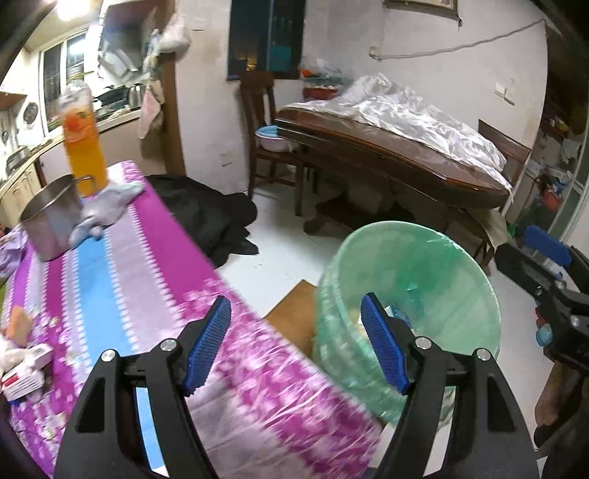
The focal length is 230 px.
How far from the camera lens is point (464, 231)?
4.850ft

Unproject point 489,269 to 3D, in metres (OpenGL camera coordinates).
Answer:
(1.408, -0.191, -1.194)

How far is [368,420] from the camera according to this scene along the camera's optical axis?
0.128 m

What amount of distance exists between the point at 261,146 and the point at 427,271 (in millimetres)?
1344

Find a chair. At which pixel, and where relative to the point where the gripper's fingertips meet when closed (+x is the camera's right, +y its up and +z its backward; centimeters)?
(261, 121), offset (-25.1, 88.9, -127.9)

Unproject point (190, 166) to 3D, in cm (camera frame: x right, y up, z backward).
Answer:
(-68.7, 49.8, -128.6)

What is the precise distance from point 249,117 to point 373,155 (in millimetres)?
1053

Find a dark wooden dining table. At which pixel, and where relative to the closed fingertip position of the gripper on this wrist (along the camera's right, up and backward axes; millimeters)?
(386, 162), offset (238, 249, -409)

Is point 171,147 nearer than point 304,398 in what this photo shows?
No

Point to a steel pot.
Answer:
(51, 221)

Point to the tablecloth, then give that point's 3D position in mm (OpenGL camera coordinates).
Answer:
(122, 280), at (-201, -42, -199)

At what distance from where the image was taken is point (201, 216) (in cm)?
117.1

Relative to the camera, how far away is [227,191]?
1632 mm

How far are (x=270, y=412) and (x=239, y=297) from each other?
0.362 ft

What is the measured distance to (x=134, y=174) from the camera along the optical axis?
0.398 metres

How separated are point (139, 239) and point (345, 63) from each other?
78.79 inches

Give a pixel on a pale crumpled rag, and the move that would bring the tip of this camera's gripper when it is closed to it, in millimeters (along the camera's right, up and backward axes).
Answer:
[106,206], offset (-291, 92, -119)

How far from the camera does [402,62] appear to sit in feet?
3.676

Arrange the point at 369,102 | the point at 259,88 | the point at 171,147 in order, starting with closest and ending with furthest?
the point at 369,102
the point at 171,147
the point at 259,88

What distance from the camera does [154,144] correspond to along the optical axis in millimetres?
1193

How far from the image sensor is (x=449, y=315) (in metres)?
0.294

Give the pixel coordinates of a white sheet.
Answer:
(415, 121)
